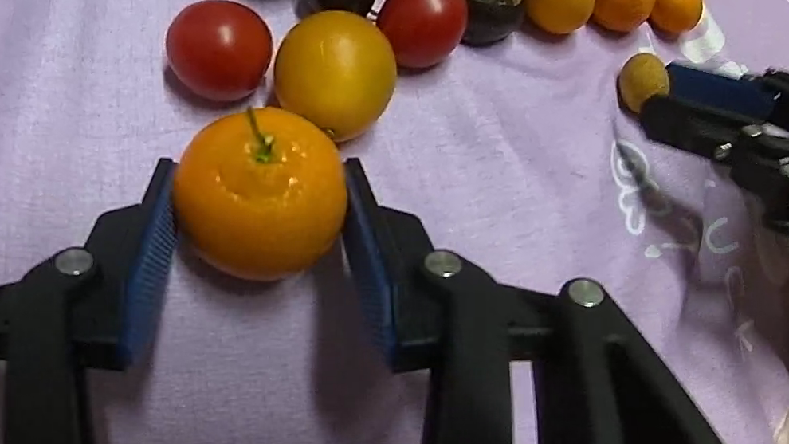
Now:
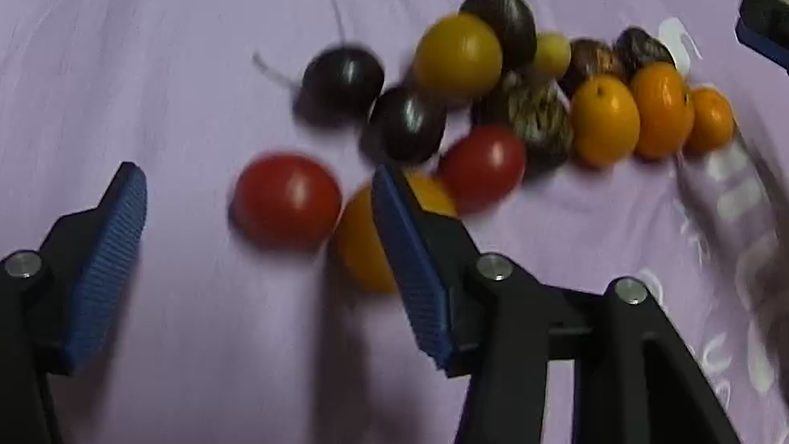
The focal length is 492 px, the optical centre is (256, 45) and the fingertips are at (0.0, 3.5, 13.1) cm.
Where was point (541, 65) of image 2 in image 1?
out of view
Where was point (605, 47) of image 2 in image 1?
out of view
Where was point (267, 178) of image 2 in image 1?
[196, 24]
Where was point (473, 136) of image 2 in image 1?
out of view
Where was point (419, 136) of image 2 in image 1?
out of view
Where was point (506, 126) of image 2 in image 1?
out of view
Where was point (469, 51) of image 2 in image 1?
out of view
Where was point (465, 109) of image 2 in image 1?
out of view
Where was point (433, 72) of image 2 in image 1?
out of view
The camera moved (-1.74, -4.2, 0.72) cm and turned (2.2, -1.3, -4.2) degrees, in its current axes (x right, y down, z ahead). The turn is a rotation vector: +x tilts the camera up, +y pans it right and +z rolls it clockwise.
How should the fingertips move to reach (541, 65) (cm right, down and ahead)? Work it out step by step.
In image 1: out of view, so can't triangulate
Depth ≈ 19.2 cm
Right of the camera ≈ 12.7 cm
Down from the camera ≈ 0.9 cm
Offset = (right, down, depth) - fingertips = (12.7, 0.9, 19.2) - (0.0, 3.5, 13.1) = (12.7, -2.6, 6.1) cm
If I closed now, would that point be between the fingertips? no
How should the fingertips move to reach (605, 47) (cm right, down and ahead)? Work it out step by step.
In image 1: out of view, so can't triangulate
Depth ≈ 19.9 cm
Right of the camera ≈ 17.3 cm
Down from the camera ≈ 0.1 cm
Offset = (right, down, depth) - fingertips = (17.3, 0.1, 19.9) - (0.0, 3.5, 13.1) = (17.3, -3.4, 6.8) cm
If I closed now, would that point be between the fingertips? no
